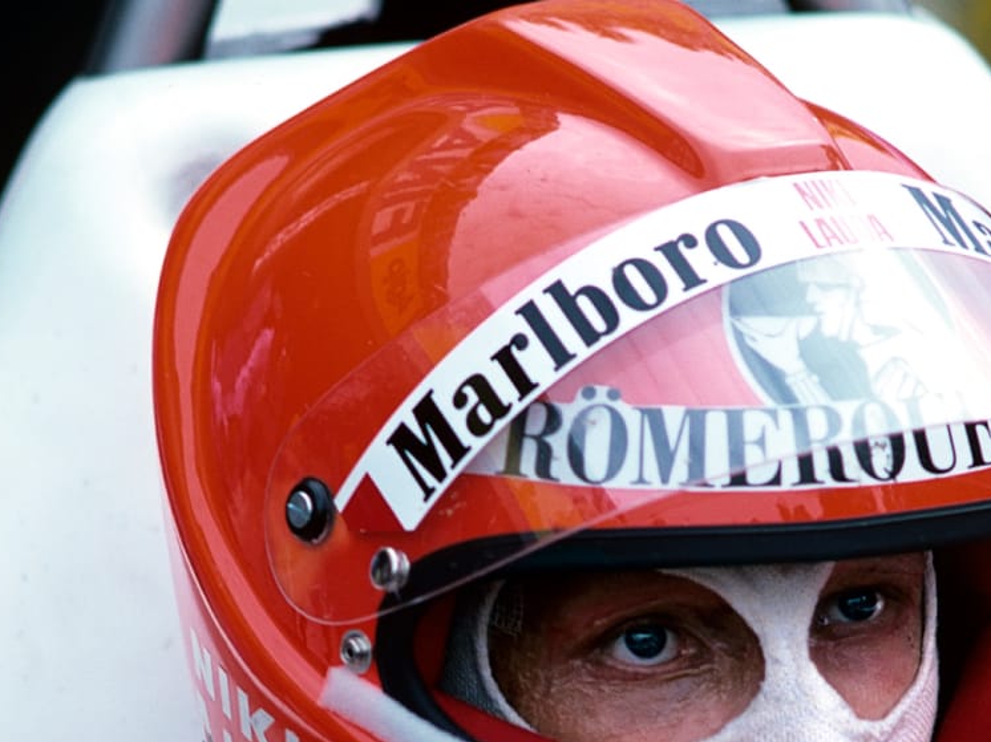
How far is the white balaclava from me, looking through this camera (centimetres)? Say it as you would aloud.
Ninety-nine centimetres.

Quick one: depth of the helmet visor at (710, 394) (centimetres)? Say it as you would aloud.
Ninety-six centimetres.

